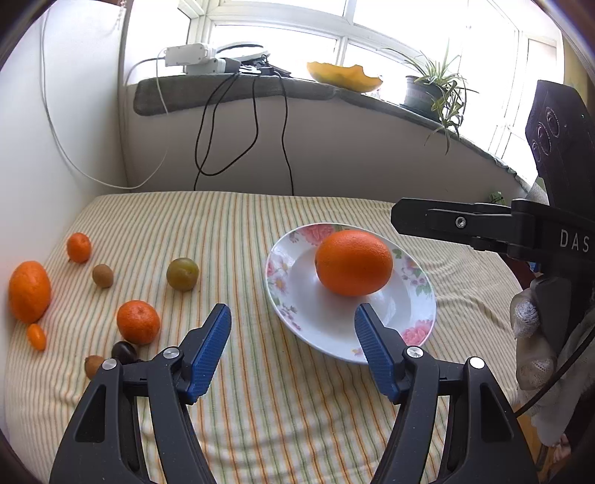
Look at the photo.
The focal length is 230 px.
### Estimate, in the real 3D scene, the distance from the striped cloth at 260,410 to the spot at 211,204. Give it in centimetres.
27.3 centimetres

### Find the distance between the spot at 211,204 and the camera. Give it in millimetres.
317 millimetres

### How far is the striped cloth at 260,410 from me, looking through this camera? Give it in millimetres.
135 millimetres

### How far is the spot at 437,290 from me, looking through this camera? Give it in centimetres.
25.8 centimetres

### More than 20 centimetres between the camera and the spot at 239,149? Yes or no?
yes

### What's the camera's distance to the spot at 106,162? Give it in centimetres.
32.3 centimetres

